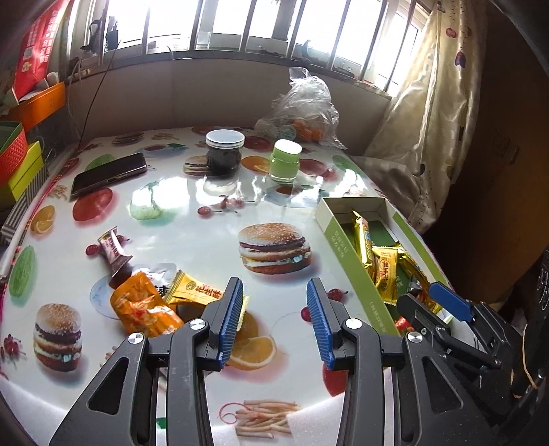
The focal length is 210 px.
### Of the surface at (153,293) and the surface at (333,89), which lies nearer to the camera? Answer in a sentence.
The surface at (153,293) is in front.

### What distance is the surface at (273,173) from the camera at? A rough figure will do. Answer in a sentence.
It's 15 in away.

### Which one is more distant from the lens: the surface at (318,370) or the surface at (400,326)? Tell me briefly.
The surface at (400,326), by depth.

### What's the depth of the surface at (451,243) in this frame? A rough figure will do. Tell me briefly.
28 in or so.

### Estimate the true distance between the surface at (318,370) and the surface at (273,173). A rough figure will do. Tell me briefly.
Roughly 12 in in a straight line.

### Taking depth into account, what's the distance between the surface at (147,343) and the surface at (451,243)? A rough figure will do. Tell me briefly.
Estimated: 43 in.

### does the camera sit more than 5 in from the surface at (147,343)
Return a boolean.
false

